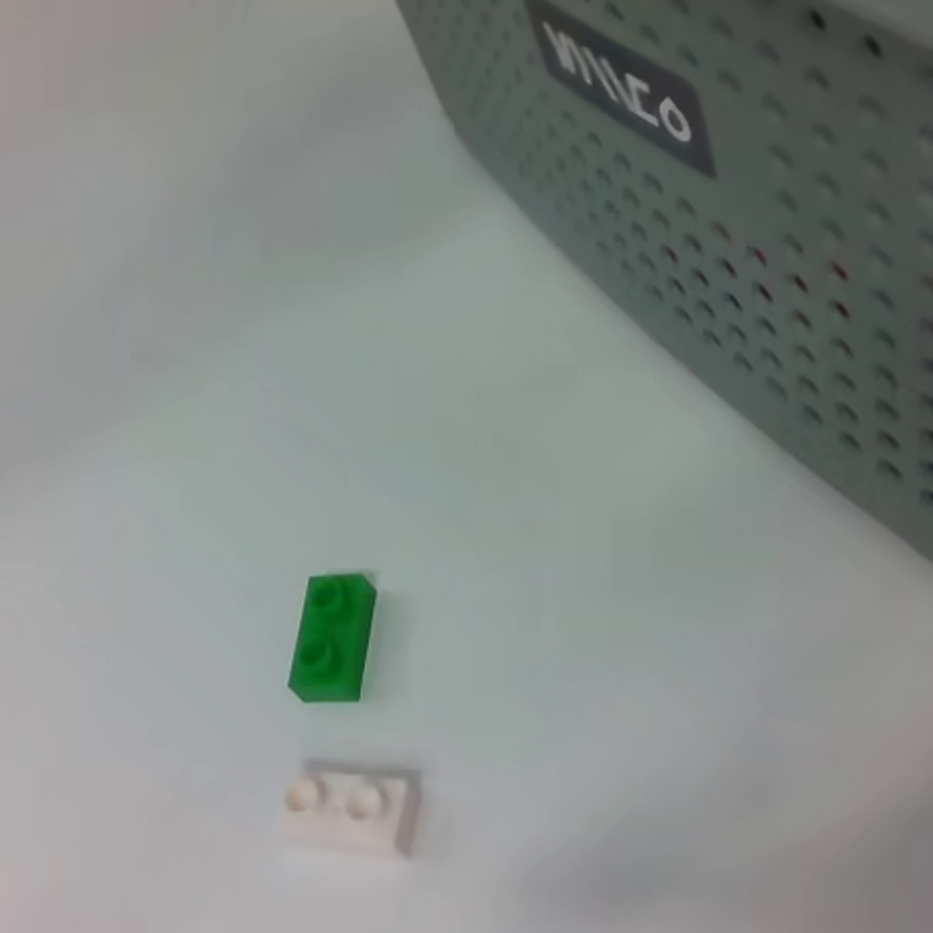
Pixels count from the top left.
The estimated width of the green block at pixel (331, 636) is 1.9 cm.
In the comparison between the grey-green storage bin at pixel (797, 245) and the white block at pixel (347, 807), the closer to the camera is the grey-green storage bin.
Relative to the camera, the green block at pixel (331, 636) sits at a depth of 30.6 cm.
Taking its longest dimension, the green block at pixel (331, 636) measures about 3.3 cm.
